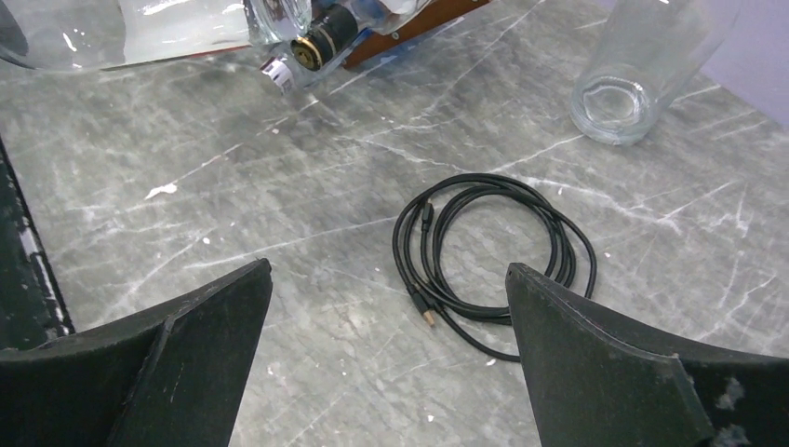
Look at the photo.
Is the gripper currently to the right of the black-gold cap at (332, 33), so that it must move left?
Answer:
yes
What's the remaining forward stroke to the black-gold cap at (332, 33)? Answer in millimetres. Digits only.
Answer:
219
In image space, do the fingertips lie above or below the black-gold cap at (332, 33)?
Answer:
below
